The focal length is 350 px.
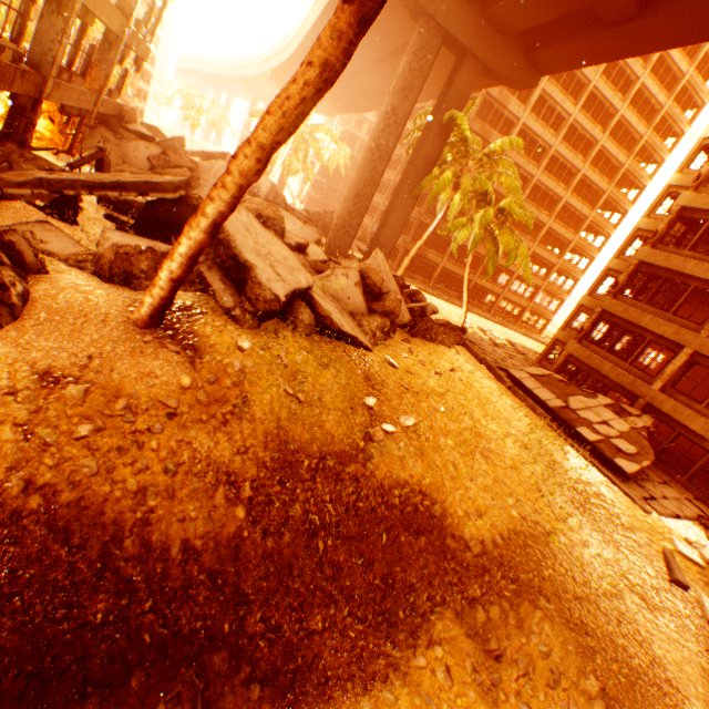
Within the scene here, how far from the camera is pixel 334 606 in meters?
6.44

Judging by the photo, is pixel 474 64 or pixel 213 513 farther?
pixel 474 64

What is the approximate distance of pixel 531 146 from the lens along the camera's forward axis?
39.2m

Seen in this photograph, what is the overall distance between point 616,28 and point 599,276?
1505cm

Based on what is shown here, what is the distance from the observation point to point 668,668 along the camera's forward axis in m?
7.32

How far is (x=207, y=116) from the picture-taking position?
220ft

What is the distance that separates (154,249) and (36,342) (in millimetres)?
3249

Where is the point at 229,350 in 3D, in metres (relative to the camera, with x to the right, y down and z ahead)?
(-2.51, -0.08, 7.15)

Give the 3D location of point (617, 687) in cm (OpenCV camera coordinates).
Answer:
(497, 629, 670)

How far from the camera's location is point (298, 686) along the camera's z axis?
5504 millimetres

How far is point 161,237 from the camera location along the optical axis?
9.48 meters

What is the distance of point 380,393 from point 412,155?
1885 cm

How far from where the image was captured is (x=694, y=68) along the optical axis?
129ft

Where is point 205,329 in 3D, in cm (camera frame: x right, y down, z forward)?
(-302, -51, 719)

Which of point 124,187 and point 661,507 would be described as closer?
point 124,187

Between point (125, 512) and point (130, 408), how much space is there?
1.57m

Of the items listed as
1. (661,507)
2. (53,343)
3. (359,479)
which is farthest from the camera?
(661,507)

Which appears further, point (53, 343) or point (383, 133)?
point (383, 133)

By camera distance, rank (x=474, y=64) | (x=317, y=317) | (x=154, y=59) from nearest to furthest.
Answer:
(x=317, y=317) → (x=474, y=64) → (x=154, y=59)

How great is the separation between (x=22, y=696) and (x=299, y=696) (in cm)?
353

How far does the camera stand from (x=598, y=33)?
640 inches

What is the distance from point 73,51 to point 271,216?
889 cm

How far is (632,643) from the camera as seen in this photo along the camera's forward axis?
745 centimetres
